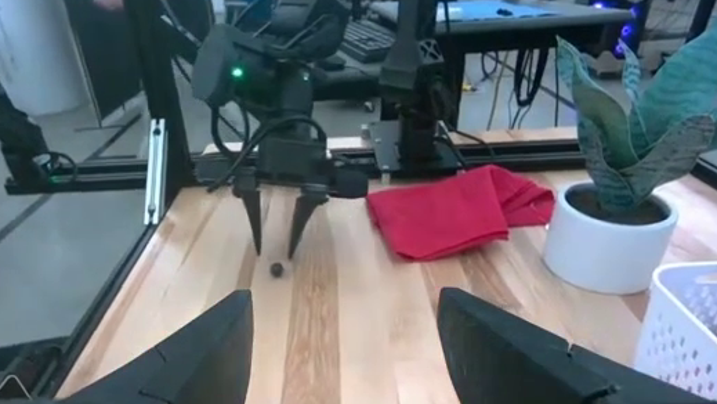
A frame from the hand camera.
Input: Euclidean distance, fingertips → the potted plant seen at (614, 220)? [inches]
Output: Roughly 16.3 inches
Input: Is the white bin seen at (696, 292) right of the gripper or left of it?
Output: Right
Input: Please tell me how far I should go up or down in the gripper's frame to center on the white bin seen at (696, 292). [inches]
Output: Down by 4.0 inches
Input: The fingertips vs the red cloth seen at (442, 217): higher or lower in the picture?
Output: Lower
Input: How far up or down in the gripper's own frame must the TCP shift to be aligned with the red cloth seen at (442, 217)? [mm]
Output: Down by 117 millimetres
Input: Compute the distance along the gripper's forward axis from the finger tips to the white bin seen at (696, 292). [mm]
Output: Roughly 190 millimetres
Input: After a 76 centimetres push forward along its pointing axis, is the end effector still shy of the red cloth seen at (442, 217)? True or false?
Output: False
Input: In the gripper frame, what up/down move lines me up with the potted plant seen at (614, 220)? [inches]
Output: Down by 3.3 inches
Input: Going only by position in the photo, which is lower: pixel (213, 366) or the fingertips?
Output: Pixel (213, 366)
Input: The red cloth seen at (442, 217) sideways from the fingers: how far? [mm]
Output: Right by 150 millimetres
